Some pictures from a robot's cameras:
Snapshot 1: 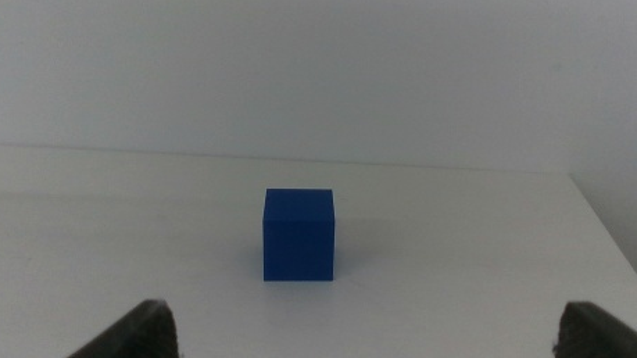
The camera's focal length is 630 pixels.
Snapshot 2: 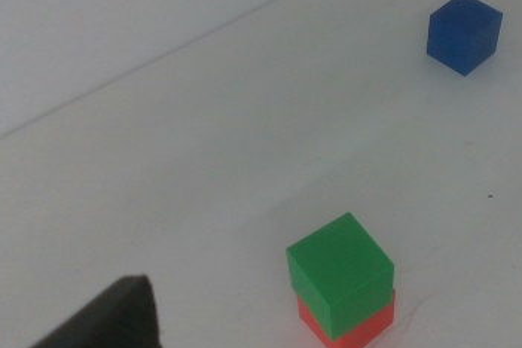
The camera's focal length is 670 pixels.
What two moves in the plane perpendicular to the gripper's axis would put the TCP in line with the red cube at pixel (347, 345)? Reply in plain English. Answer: To face the red cube at pixel (347, 345) head-on, the hand should translate 0.3cm left and 22.9cm down.
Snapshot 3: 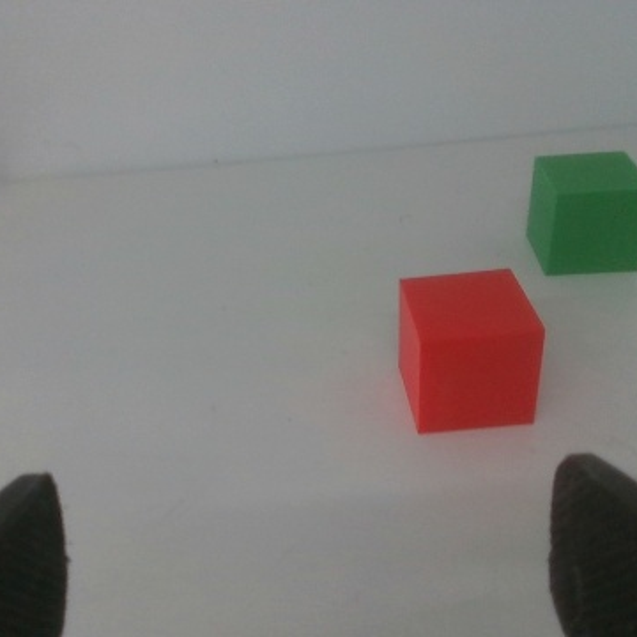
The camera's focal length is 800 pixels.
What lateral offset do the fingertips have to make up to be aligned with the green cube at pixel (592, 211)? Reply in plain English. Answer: The left/right gap between the gripper fingers and the green cube at pixel (592, 211) measures 15.8cm right.
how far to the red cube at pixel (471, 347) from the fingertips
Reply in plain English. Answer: Right now, the red cube at pixel (471, 347) is 20.8cm from the gripper tips.
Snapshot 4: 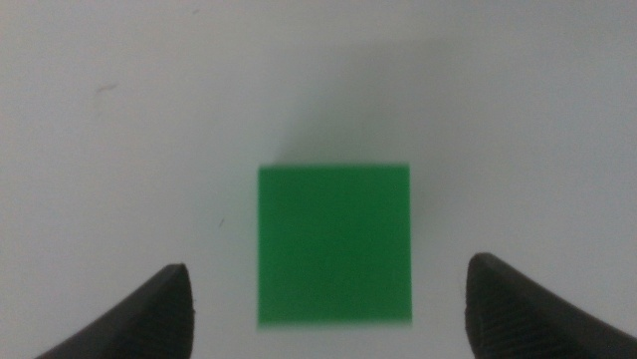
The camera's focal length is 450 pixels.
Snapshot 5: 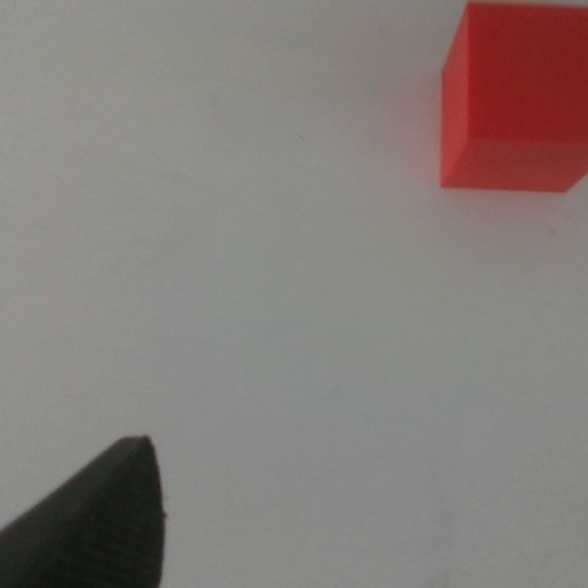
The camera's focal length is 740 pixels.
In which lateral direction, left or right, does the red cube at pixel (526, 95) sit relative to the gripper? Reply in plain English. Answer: The lateral correction needed for the red cube at pixel (526, 95) is to the right.
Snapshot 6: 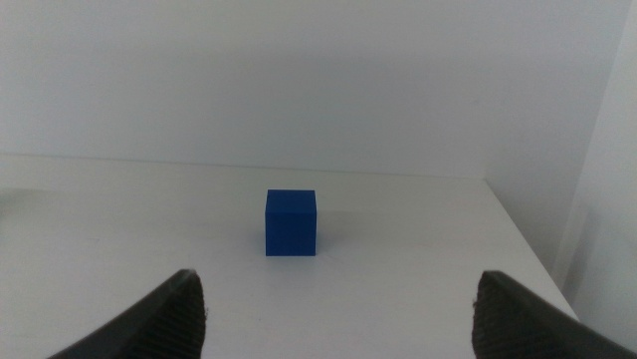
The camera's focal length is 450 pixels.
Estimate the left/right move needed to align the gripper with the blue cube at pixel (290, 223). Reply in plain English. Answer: Measured sideways from the fingers, the position of the blue cube at pixel (290, 223) is 3.3cm left.
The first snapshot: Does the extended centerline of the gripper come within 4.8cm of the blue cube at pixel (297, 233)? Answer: no
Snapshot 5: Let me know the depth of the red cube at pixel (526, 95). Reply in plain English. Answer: Relative to the camera, the red cube at pixel (526, 95) sits at a depth of 23.6cm.
